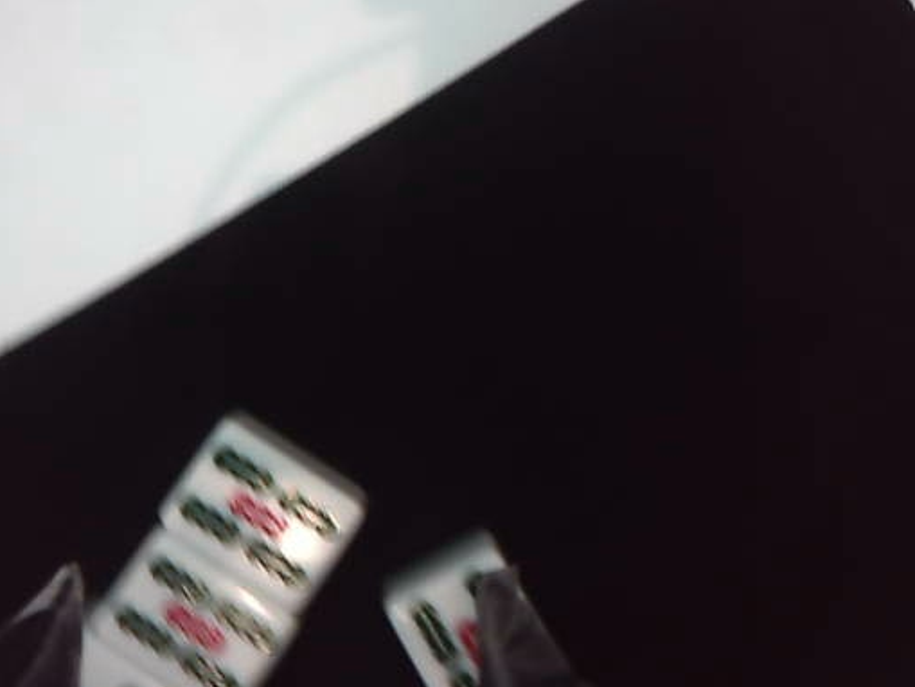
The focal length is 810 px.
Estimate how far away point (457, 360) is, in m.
0.227
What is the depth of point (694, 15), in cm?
22.4
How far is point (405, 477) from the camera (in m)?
0.228
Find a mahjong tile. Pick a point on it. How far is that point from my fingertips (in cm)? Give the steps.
Where the fingertips would meet: at (275, 613), depth ≈ 9.5 cm
Mahjong tile: at (261, 508), depth ≈ 21.2 cm
Forward = object depth - fingertip depth = 21.2 - 9.5 = 11.7 cm
Right of the fingertips ≈ -1.5 cm
Down from the fingertips ≈ 2.0 cm
Straight-line distance = sqrt(forward^2 + right^2 + down^2) = sqrt(11.7^2 + (-1.5)^2 + 2.0^2) = 12.0 cm
